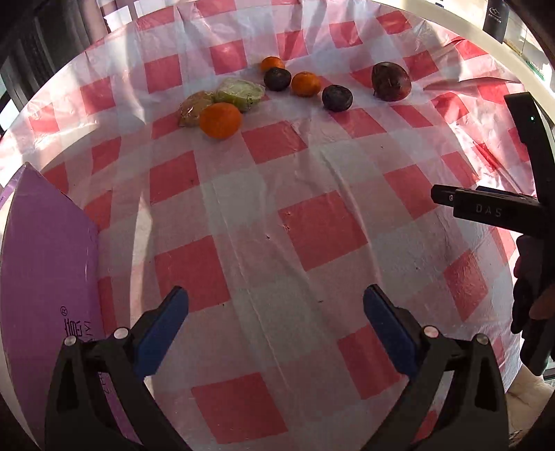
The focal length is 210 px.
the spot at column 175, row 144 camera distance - 0.224m.
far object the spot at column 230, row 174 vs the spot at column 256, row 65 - The spot at column 256, row 65.
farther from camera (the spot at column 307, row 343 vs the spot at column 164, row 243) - The spot at column 164, row 243.
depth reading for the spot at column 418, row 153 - 0.208m.
